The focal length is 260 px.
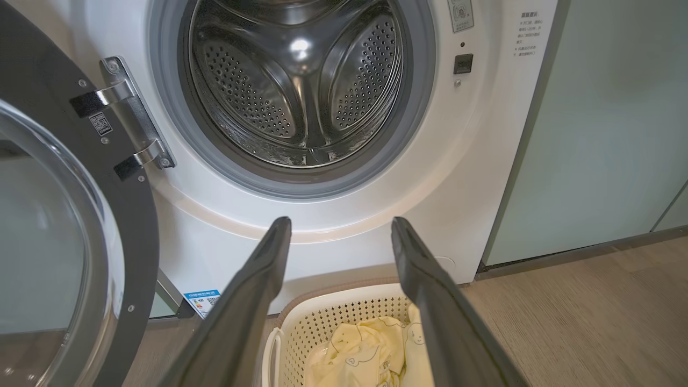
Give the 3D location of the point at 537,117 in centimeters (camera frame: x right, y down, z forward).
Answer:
(27.2, -9.5, 36.6)

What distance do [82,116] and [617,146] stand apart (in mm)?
724

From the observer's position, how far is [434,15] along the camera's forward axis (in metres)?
0.298

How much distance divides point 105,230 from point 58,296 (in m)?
0.074

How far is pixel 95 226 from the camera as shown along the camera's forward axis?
0.245m

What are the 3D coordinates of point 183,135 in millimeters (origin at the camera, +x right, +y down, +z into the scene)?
(-209, -65, 342)

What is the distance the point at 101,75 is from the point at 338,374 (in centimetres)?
52.3

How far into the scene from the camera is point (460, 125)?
1.225ft

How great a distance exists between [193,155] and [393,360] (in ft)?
1.508

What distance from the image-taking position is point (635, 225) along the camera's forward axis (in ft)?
1.797

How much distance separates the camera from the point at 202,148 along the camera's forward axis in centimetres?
35.5

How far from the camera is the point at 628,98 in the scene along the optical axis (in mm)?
364

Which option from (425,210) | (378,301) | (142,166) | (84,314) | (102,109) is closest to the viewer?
(84,314)

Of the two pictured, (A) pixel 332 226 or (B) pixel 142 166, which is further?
(A) pixel 332 226

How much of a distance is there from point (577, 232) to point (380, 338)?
454 millimetres

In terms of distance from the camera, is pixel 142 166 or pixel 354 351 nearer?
pixel 142 166

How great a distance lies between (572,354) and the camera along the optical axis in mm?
467

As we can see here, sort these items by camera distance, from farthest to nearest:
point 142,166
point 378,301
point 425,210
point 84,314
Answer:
1. point 378,301
2. point 425,210
3. point 142,166
4. point 84,314

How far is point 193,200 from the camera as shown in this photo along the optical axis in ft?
1.302

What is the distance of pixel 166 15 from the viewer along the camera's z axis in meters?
0.266

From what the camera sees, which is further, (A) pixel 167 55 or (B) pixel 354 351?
(B) pixel 354 351

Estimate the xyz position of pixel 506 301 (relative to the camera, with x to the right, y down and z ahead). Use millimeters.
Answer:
(357, 255, 572)

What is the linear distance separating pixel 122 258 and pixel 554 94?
0.560 metres
